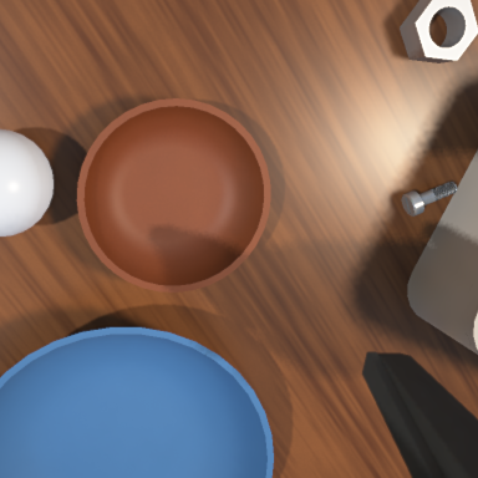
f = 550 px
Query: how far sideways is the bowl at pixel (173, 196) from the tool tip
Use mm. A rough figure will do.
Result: right: 16 millimeters
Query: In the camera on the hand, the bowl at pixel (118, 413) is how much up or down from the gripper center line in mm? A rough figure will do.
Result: down: 122 millimeters
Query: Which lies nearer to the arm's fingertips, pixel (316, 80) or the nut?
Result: pixel (316, 80)
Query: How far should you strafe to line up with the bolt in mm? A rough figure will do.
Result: right: 134 millimeters
